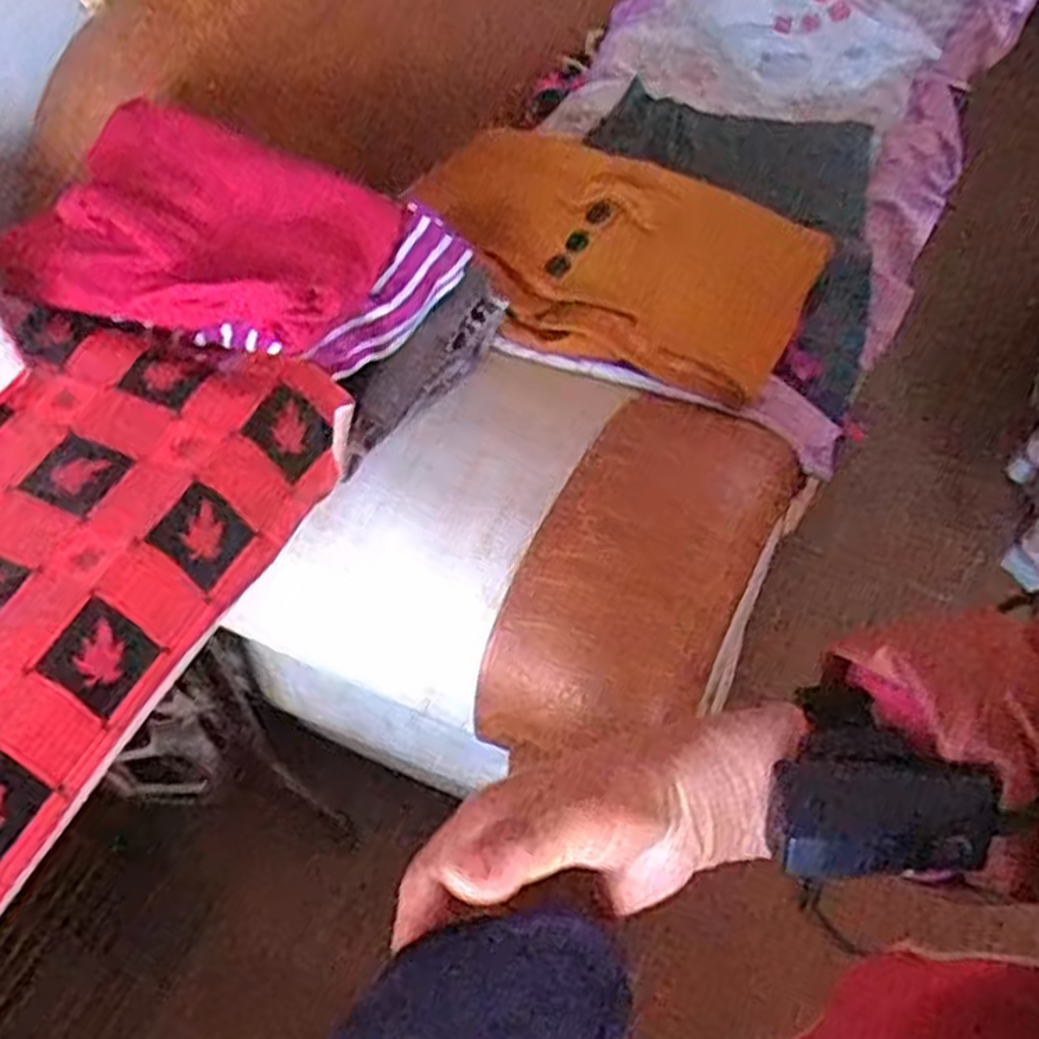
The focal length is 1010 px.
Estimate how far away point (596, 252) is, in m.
1.01
